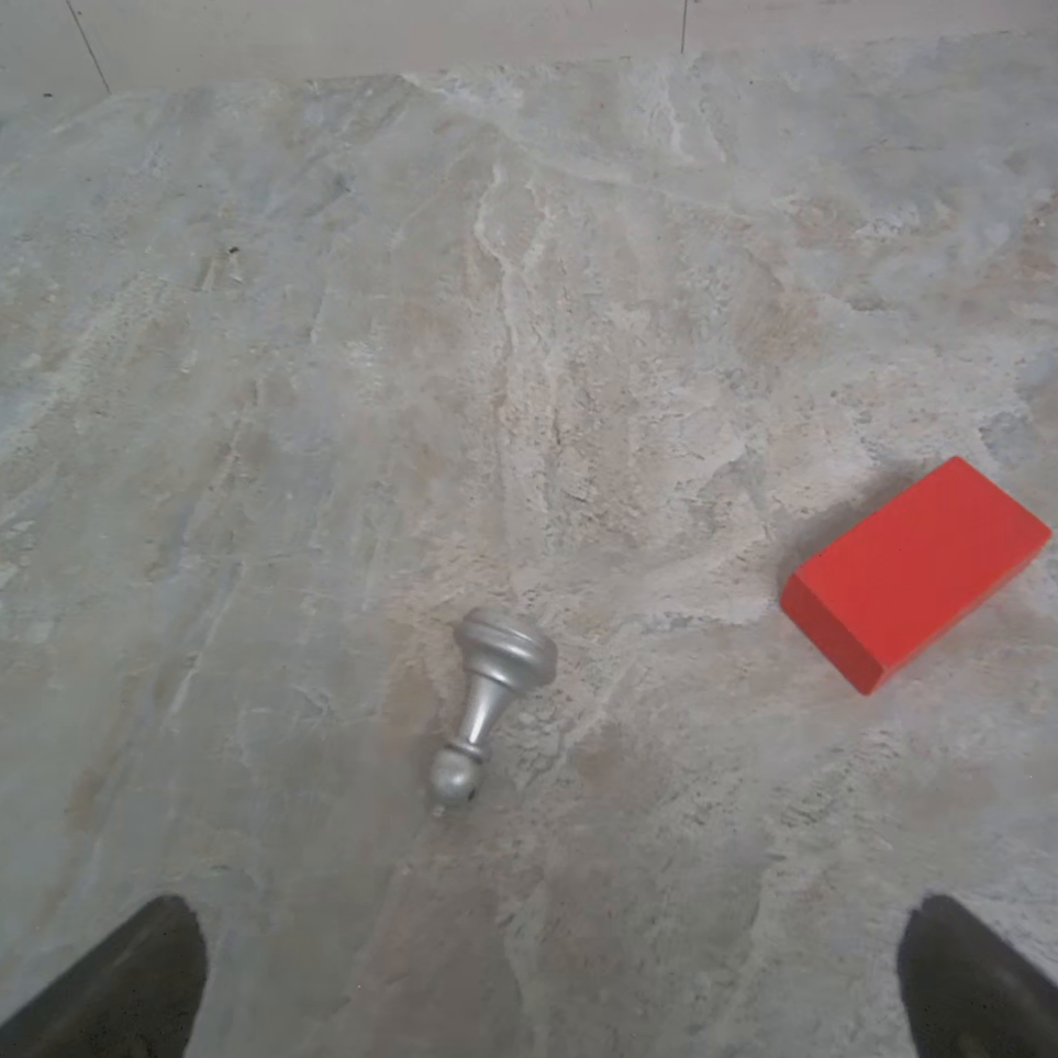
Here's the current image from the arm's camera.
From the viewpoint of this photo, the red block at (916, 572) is 0.17 m away.
